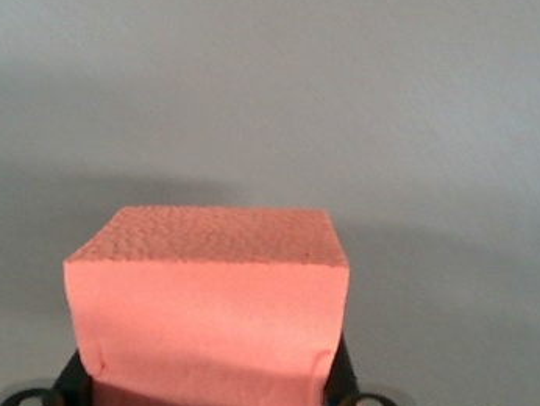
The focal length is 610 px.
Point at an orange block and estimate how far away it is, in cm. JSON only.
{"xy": [206, 311], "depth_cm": 12.2}
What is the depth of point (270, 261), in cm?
12.1
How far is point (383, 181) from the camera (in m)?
0.25
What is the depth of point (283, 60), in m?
0.25
